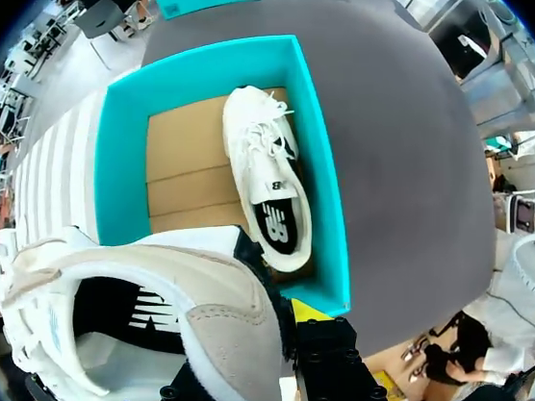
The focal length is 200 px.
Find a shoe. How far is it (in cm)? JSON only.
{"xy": [260, 140], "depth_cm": 24.5}
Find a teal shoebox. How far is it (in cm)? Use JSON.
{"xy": [206, 72], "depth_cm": 24.6}
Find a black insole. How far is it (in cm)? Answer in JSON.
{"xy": [274, 214], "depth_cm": 28.9}
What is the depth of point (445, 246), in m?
0.354
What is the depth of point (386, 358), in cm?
115.4
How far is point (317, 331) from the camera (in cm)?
8.1
